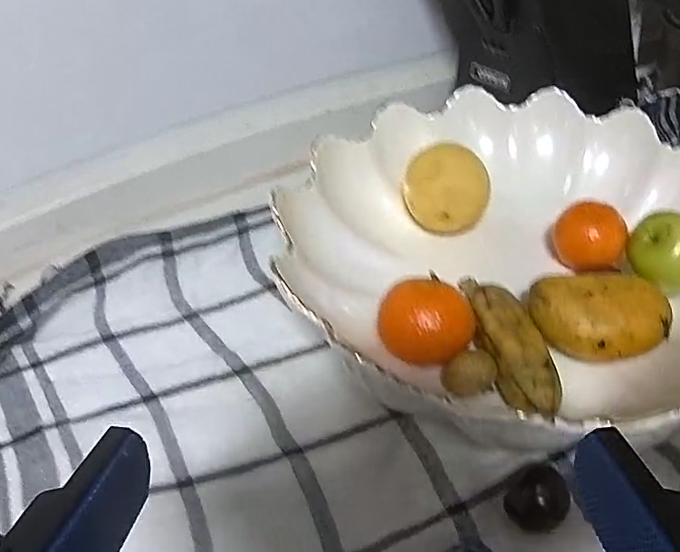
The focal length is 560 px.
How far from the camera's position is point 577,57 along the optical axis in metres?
0.376

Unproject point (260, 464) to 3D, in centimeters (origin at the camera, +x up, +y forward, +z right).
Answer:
(-9.0, 25.4, -3.8)

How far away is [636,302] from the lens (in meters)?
0.247

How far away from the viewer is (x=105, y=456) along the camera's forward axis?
0.093 metres

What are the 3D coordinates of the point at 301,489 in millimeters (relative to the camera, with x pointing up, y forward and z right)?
(-97, 241, -18)

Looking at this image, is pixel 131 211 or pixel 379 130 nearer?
pixel 379 130

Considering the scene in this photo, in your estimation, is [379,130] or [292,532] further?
[379,130]

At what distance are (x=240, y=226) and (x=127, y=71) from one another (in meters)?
0.144

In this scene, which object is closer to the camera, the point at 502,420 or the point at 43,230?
the point at 502,420

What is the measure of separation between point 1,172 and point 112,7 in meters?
0.147

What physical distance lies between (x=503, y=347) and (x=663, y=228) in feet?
0.403

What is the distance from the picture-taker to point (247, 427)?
270 mm

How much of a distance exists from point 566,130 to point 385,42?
175mm

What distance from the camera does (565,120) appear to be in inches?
14.50

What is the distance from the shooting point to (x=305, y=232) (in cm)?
30.4

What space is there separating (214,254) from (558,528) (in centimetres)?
27.2

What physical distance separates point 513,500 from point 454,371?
0.216 ft

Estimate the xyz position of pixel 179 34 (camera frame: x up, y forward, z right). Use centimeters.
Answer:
(17.5, 36.7, -11.8)

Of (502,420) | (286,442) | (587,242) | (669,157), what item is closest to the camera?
(502,420)

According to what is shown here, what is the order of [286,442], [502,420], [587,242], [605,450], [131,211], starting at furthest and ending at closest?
[131,211] → [587,242] → [286,442] → [502,420] → [605,450]

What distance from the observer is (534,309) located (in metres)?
0.264

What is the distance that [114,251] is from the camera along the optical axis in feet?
1.201

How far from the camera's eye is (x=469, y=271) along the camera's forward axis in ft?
1.090
